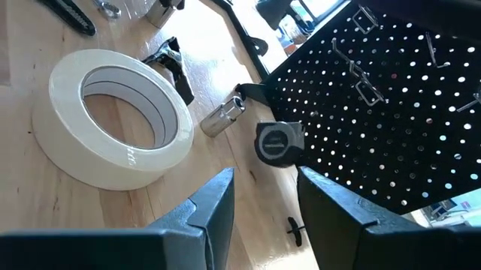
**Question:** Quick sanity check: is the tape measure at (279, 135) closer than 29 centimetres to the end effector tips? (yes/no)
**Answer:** yes

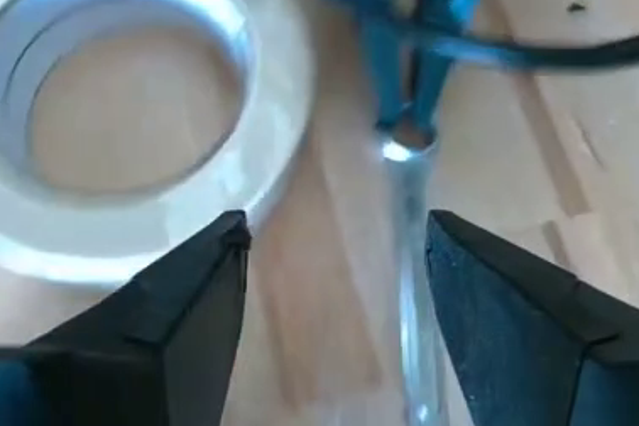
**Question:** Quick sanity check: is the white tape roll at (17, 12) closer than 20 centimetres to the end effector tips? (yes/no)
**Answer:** yes

